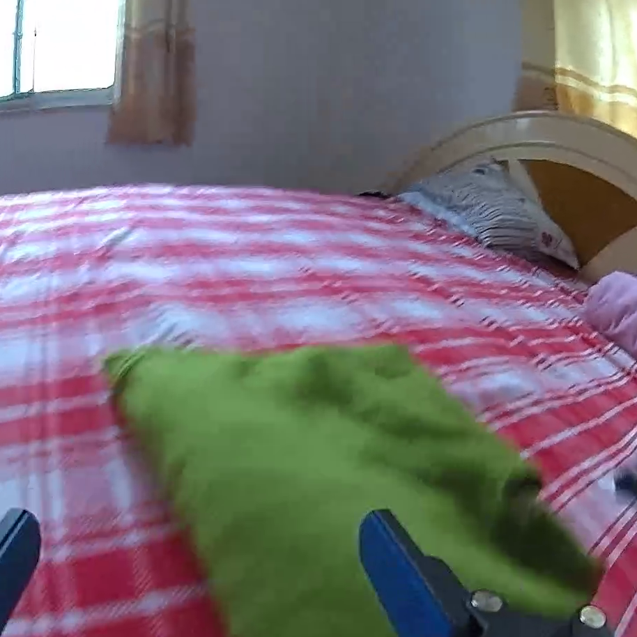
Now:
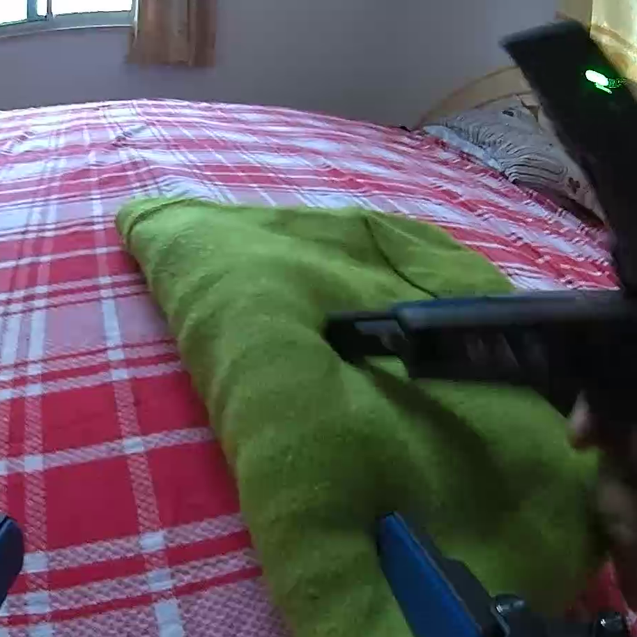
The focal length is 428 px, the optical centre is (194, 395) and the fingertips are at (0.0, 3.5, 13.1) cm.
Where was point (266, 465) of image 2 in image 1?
[257, 627]
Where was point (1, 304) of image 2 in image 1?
[18, 458]
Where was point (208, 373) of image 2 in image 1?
[202, 542]
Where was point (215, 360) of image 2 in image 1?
[207, 530]
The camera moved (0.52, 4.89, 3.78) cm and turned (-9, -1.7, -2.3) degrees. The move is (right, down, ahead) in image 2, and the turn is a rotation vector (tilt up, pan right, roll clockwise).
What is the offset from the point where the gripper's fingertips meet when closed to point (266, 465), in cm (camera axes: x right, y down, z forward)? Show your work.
Match in image 1: (257, 627)
Lens distortion: too large to triangulate
Depth by eye ~ 11.8 cm
Right of the camera = (x - centre x) * depth / focal length = (266 - 194) * 11.8 / 428 = 2.0 cm
Down from the camera = (y - centre y) * depth / focal length = (465 - 395) * 11.8 / 428 = 1.9 cm
Offset = (right, down, depth) - fingertips = (2.0, 1.9, 11.8) - (0.0, 3.5, 13.1) = (2.0, -1.6, -1.3) cm
If I closed now, would that point be between the fingertips? maybe
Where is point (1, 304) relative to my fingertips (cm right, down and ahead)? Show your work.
Match in image 1: (18, 458)
Lens distortion: too large to triangulate
Depth by eye ~ 22.7 cm
Right of the camera ~ -11.2 cm
Down from the camera ~ -5.3 cm
Offset = (right, down, depth) - fingertips = (-11.2, -5.3, 22.7) - (0.0, 3.5, 13.1) = (-11.2, -8.8, 9.6) cm
If I closed now, would that point be between the fingertips? no
